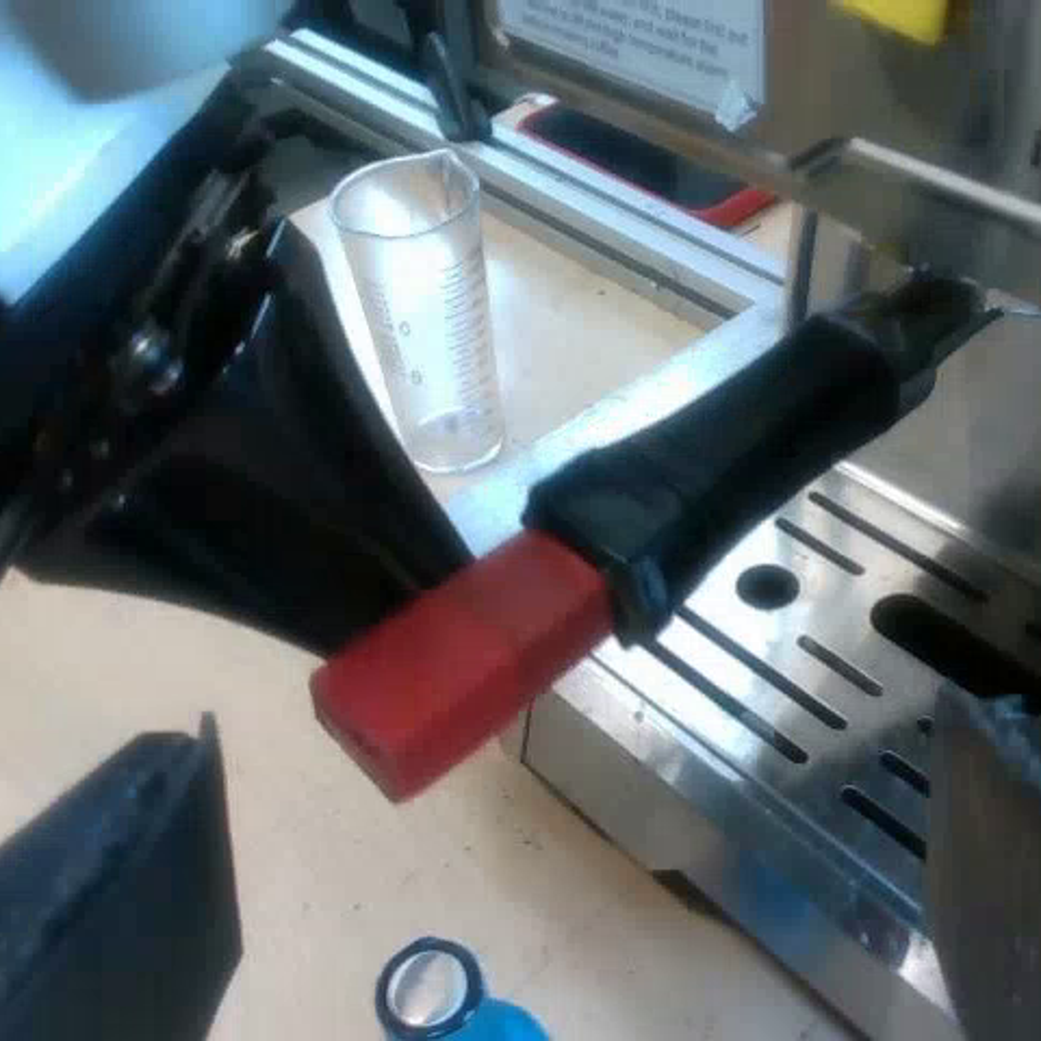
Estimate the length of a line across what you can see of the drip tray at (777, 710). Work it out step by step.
Actual span ≈ 13.0 cm
Edges: (768, 945), (1040, 586)
Apparent span = sqrt((1040 - 768)^2 + (945 - 586)^2) = 450 px
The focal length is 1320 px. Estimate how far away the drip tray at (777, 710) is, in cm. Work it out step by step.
Distance = focal length * actual span / apparent span = 1320 * 13.0 / 450 = 38.1 cm
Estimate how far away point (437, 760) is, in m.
0.210
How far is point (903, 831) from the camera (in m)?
0.332
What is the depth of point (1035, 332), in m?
0.345
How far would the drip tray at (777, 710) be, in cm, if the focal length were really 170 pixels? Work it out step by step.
Distance = focal length * actual span / apparent span = 170 * 13.0 / 450 = 4.9 cm
